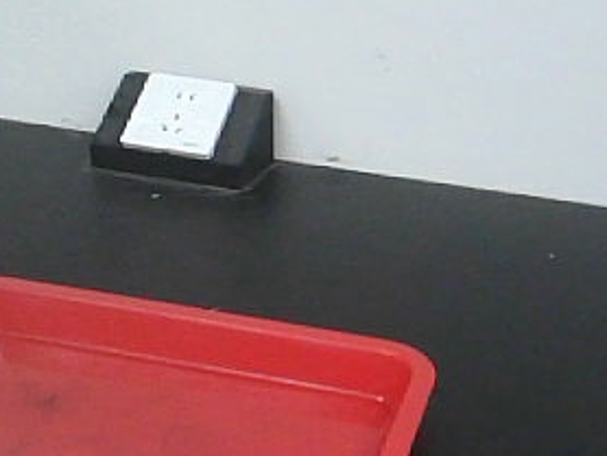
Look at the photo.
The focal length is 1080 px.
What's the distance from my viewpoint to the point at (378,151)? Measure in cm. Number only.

102.9

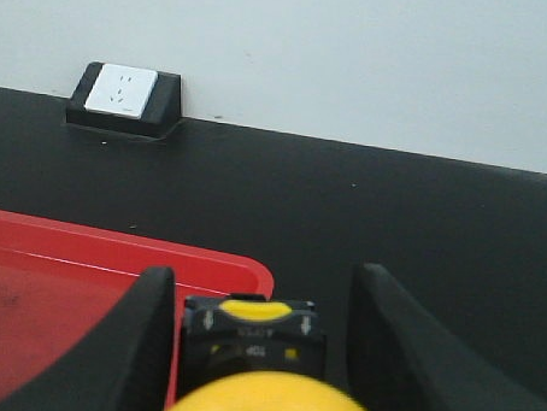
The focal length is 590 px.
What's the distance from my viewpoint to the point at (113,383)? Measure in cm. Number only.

7.8

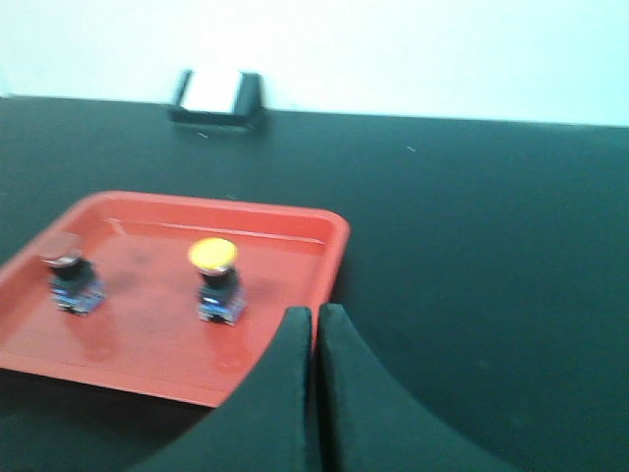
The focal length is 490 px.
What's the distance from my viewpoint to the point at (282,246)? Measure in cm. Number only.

55.9

